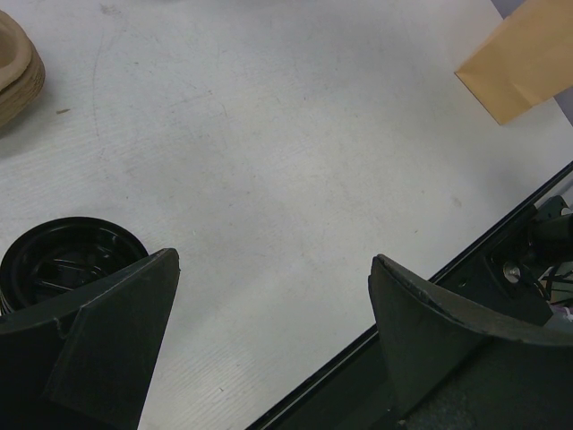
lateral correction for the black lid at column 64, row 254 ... left
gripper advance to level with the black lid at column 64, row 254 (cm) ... 5.6
